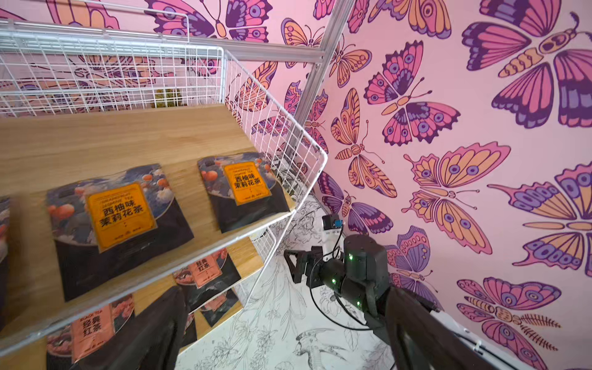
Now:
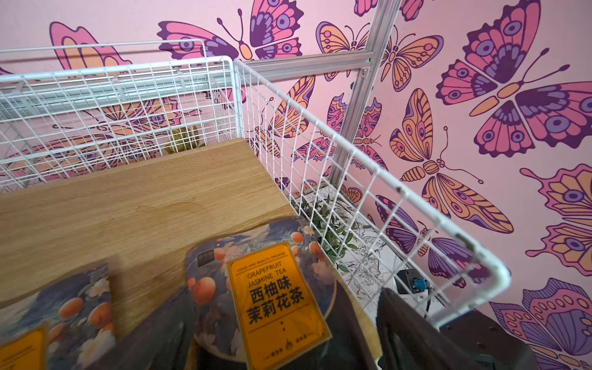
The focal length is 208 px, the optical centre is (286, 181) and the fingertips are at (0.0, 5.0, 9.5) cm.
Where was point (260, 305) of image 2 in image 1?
[240, 183]
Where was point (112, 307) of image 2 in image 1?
[166, 180]
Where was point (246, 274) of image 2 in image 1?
[233, 171]
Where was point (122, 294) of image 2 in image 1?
[166, 175]
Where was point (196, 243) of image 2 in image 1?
[202, 157]
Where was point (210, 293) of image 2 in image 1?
[214, 176]
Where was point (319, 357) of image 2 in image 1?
[265, 200]
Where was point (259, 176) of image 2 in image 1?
[236, 129]
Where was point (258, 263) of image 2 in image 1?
[238, 167]
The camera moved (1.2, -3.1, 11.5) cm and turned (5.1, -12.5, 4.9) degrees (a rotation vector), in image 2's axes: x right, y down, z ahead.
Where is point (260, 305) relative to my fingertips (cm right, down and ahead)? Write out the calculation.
Match in image 1: (240, 183)
Lens distortion: small, but non-square pixels can throw off triangulation
Depth ≈ 9.8 cm
Right of the camera ≈ -1.2 cm
Down from the camera ≈ 5.5 cm
Offset = (right, down, depth) - fingertips = (-1.2, 5.5, 9.8) - (0.0, 5.0, 9.5) = (-1.2, 0.5, 0.3) cm
Between the fingers? yes
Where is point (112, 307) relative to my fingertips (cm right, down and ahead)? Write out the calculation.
Match in image 1: (166, 180)
Lens distortion: small
With the camera's turn undone = (166, 180) rotated by (-5.1, 12.5, -4.9) degrees = (221, 205)
Parallax in x = 221 - 112 = 109 px
Pixels from centre = 221 - 286 = -65 px
Depth = (focal length × move right - pixels from centre × move ahead) / parallax = (208 × 1.2 - (-65) × 11.5) / 109 = (249.6 - (-747.5)) / 109 = 997.1 / 109 = 9.1 cm
Right of the camera ≈ -7.6 cm
Down from the camera ≈ 5.2 cm
Offset = (right, down, depth) - fingertips = (-7.6, 5.2, 9.1) - (0.0, 5.0, 9.5) = (-7.6, 0.2, -0.4) cm
Between the fingers? no
